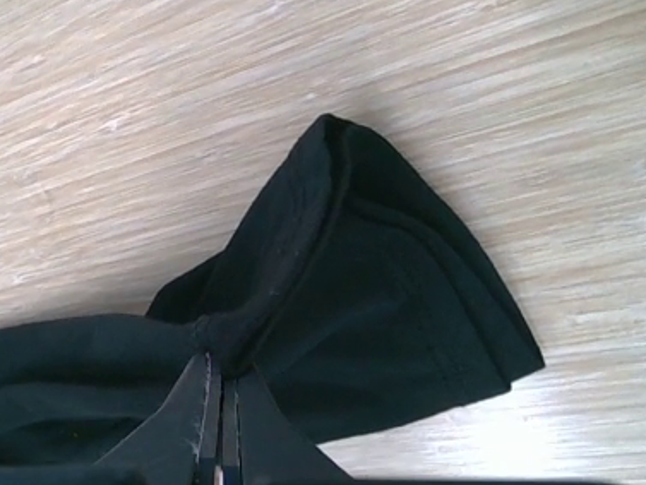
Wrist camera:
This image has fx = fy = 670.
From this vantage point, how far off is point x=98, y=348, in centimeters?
31.6 centimeters, roughly.
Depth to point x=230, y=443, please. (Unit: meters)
Its depth is about 0.090 meters.
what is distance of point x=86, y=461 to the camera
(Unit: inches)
I'd say 13.1 inches.
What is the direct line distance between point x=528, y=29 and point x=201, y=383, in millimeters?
Straight line: 203 millimeters.
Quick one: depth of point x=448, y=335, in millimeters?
Around 269 millimeters.
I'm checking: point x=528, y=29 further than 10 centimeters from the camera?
Yes
